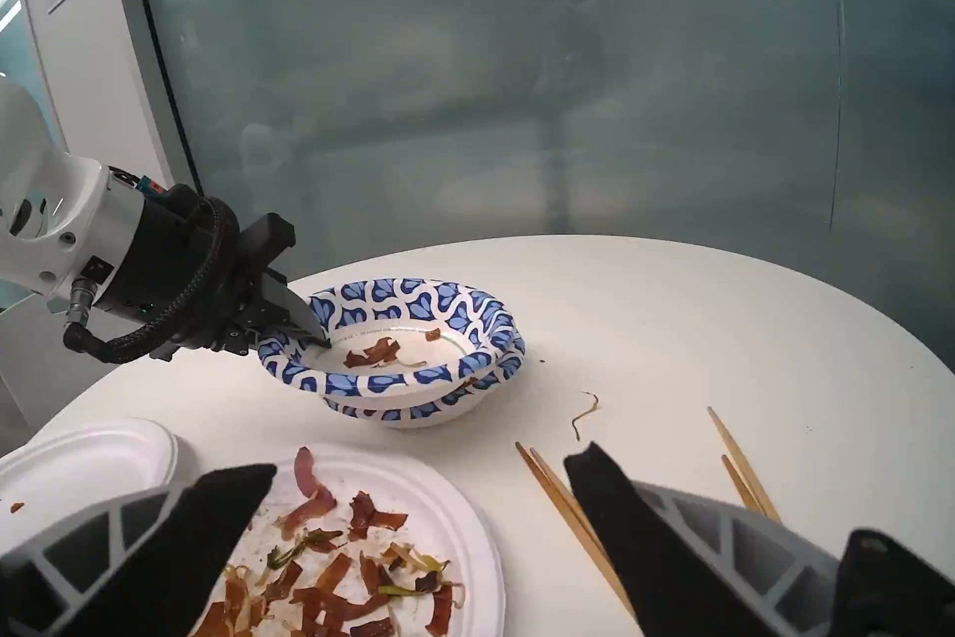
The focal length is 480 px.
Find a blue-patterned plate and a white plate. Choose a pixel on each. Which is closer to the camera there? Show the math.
Blue-patterned plate: pixel (399, 309), depth ~ 43.0 cm
White plate: pixel (412, 486), depth ~ 30.6 cm
Compare the depths: 30.6 < 43.0
Closer: white plate
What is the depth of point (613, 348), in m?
0.44
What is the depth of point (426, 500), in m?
0.30
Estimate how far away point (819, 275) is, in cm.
67.6
